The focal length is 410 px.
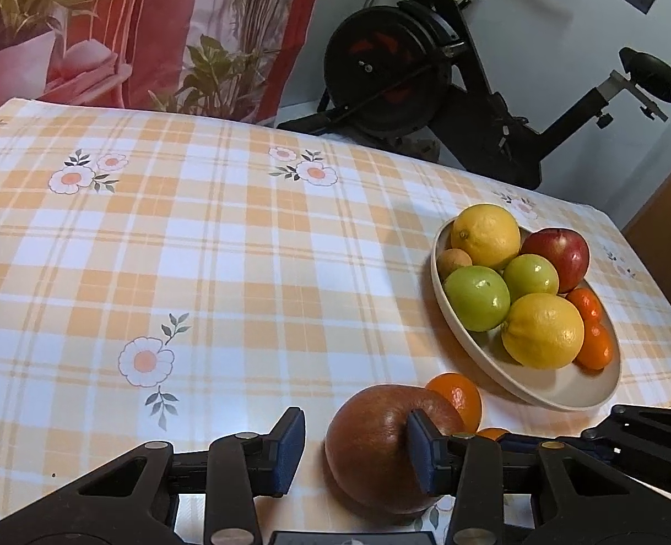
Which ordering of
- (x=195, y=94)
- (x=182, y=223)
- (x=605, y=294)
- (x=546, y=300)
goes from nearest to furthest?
(x=546, y=300) < (x=182, y=223) < (x=605, y=294) < (x=195, y=94)

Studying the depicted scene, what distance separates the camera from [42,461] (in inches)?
5.61

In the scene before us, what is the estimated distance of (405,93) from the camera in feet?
4.079

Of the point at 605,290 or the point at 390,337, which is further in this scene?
the point at 605,290

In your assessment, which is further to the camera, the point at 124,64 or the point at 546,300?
the point at 124,64

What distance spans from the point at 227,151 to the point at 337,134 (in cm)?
118.6

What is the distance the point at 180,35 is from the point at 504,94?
1.151 metres

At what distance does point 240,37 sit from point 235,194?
0.559 meters

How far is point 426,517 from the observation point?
183 mm

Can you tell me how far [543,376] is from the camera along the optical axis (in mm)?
275

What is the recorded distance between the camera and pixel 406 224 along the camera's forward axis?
13.92 inches

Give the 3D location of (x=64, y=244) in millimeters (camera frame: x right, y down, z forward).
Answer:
(-178, -23, 229)

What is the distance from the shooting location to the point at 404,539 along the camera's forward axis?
0.056 meters

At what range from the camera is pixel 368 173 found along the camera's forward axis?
0.393 m

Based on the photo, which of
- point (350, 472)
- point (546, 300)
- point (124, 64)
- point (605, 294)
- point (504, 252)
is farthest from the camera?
point (124, 64)

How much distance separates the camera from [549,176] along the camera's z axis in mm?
1336

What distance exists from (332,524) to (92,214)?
0.821 ft

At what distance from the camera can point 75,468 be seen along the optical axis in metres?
0.147

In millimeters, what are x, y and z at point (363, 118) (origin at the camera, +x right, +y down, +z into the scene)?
(95, -549, 1386)

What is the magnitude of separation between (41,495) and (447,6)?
1.367 m

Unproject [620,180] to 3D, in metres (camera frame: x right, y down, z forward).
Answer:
(0.980, -0.352, 1.162)

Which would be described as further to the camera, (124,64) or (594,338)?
(124,64)

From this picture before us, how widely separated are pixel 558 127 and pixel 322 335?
1.091 meters
